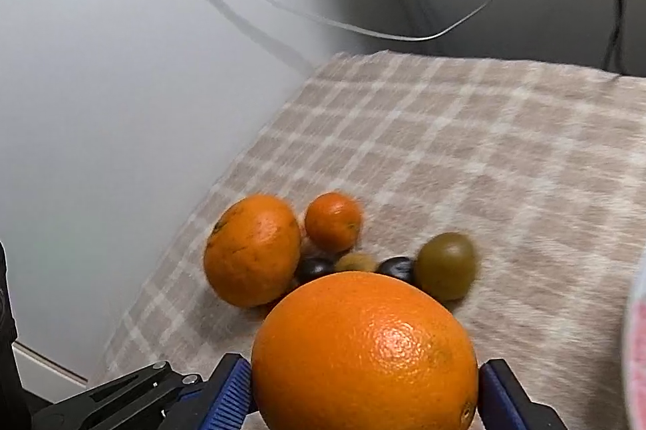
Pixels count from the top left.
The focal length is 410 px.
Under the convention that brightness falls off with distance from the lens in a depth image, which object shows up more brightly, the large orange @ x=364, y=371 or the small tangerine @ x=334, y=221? the large orange
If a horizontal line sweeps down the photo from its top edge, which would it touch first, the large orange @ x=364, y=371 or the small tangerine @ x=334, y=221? the small tangerine
